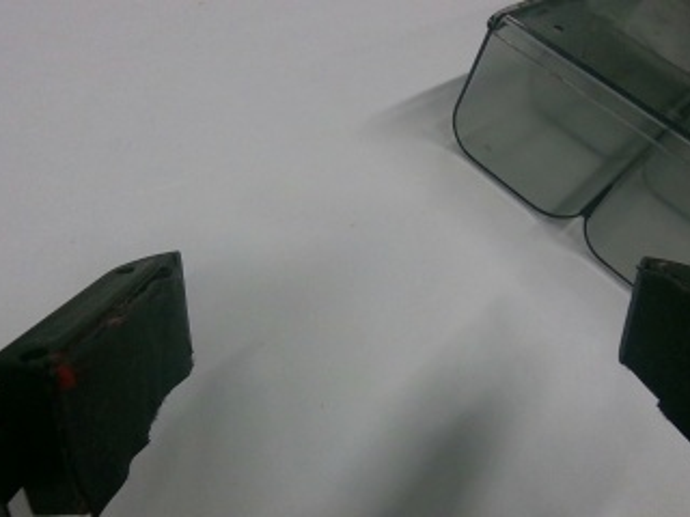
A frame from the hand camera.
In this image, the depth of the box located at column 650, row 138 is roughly 13 cm.
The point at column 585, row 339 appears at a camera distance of 14 cm.
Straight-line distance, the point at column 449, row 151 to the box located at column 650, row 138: 7 cm.
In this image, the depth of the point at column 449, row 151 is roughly 18 cm.
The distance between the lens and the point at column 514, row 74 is 15 cm.
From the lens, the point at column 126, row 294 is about 7 cm away.
